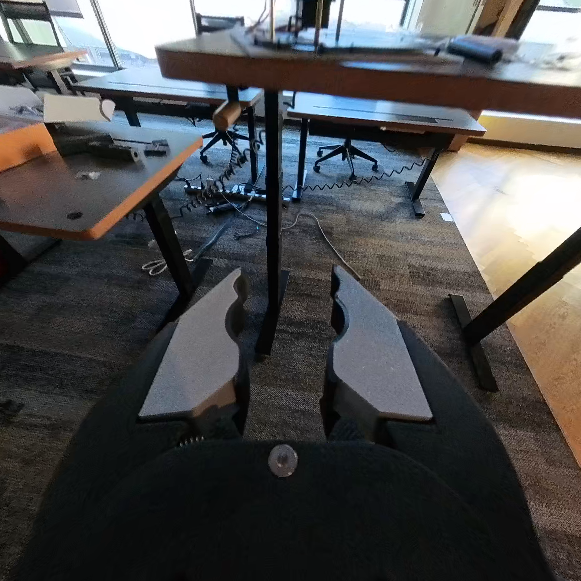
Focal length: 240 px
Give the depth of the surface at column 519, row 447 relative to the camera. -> Approx. 965 millimeters
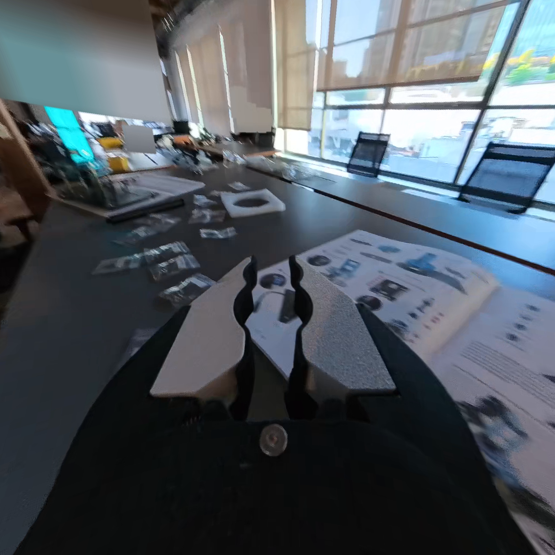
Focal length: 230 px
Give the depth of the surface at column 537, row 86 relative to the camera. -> Approx. 2183 millimeters
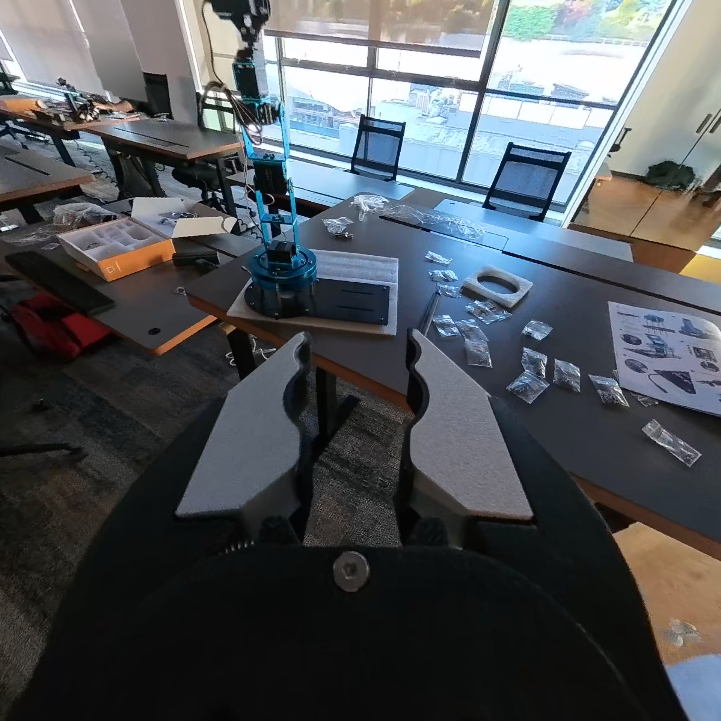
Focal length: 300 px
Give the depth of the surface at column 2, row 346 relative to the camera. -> Approx. 1829 millimeters
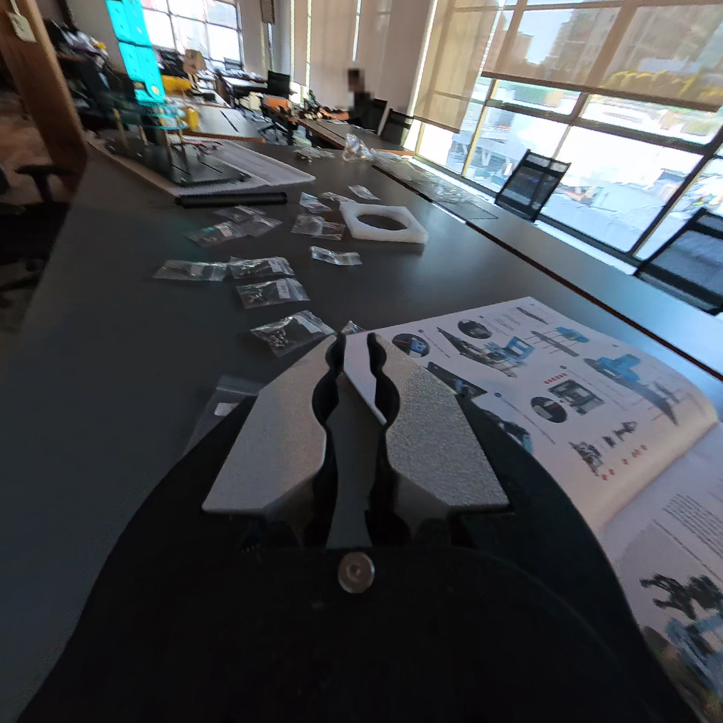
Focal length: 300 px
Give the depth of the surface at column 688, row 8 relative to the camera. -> Approx. 2244 millimeters
